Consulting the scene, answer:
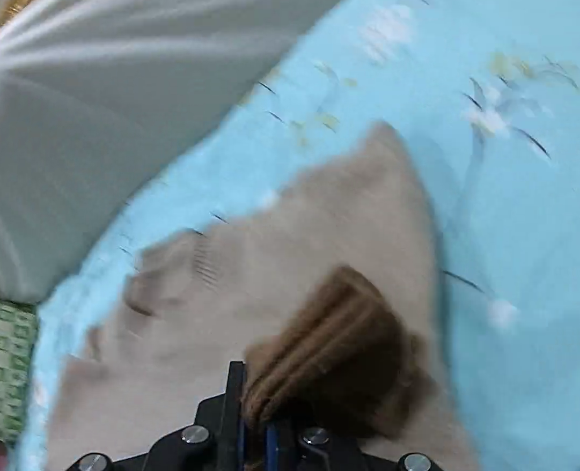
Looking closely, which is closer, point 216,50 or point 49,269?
point 216,50

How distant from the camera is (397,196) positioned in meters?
0.15

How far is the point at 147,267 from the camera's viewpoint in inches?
12.07

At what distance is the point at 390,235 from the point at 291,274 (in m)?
0.07

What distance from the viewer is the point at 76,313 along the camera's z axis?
0.42m

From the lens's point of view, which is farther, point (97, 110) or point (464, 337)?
point (97, 110)

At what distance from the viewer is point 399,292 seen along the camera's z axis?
0.411ft

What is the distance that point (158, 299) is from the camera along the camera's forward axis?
0.932ft

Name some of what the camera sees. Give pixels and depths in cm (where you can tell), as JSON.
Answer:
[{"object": "beige garment", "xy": [308, 233], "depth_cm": 19.3}, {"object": "sheet", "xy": [549, 200]}]

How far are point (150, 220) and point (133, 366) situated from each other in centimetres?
18.1

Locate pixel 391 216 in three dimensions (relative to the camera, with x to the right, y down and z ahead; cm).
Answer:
(4.6, -1.0, 14.5)

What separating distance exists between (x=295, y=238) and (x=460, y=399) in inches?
5.15

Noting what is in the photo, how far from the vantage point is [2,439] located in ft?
1.30

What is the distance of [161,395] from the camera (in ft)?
0.68

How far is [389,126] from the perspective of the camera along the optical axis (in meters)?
0.17

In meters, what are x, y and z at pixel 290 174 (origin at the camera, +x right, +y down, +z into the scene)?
(0.001, -0.049, 0.260)

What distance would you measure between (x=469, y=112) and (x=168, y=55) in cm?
32.1
